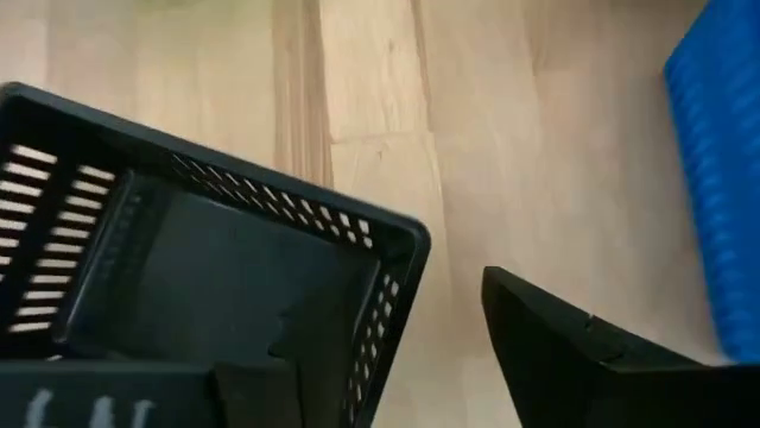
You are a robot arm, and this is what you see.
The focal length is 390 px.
Query: To get the tool pointing straight at the blue basket located at column 714, row 63, which way do I go and by how much?
Result: 10.1 cm right and 5.8 cm up.
Query: How far to the left or right of where the gripper is pointing is the black basket located at column 178, row 253?
Result: That's 10.2 cm left.
Query: What's the range from the camera to the black basket located at column 178, row 253?
Result: About 17.2 cm from the camera.
